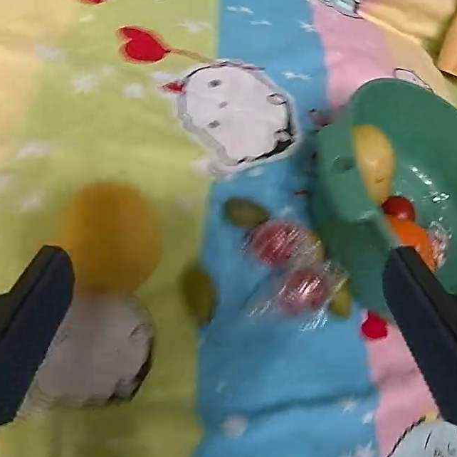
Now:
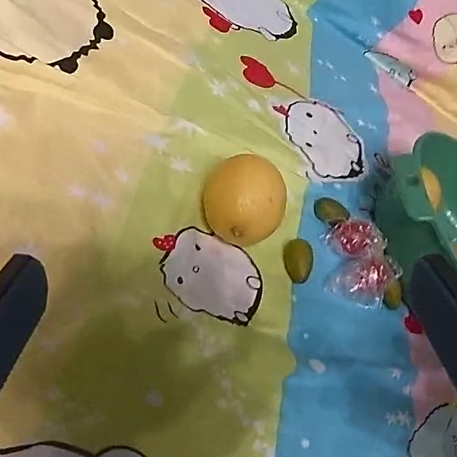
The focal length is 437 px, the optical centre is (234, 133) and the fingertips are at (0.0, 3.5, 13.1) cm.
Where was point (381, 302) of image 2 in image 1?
[327, 314]
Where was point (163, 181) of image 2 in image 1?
[8, 232]
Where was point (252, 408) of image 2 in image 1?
out of view
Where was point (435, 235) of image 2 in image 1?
[377, 234]
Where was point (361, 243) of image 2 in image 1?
[285, 253]
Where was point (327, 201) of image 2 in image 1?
[237, 202]
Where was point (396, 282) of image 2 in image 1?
[343, 287]
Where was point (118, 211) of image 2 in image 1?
out of view
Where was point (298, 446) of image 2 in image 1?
out of view
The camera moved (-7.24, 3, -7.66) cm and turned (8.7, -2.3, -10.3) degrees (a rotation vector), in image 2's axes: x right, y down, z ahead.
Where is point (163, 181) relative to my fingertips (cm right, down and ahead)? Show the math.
In image 1: (8, 232)
Lens distortion: too large to triangulate
Depth by eye ≈ 27.4 cm
Right of the camera = (x − centre x) × depth / focal length = (163 − 234) × 27.4 / 437 = -4.5 cm
Down from the camera = (y − centre y) × depth / focal length = (181 − 133) × 27.4 / 437 = 3.0 cm
Offset = (right, down, depth) − fingertips = (-4.5, 3.0, 27.4) − (0.0, 3.5, 13.1) = (-4.5, -0.5, 14.3) cm
Between the fingers? no
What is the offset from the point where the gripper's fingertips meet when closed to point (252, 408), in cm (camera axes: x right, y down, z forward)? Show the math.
In image 1: out of view, so can't triangulate
Depth by eye ≈ 20.1 cm
Right of the camera ≈ 1.0 cm
Down from the camera ≈ 14.8 cm
Offset = (right, down, depth) − fingertips = (1.0, 14.8, 20.1) − (0.0, 3.5, 13.1) = (1.0, 11.3, 7.0) cm
Between the fingers? no
